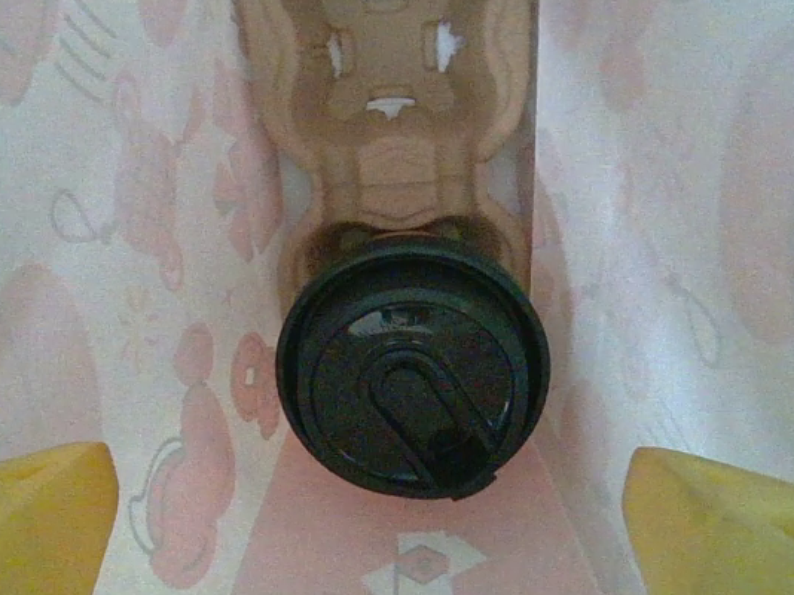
Distance of the black lid at x=415, y=350 from the gripper fingertips (centimetres)? Round it.
Around 8 centimetres

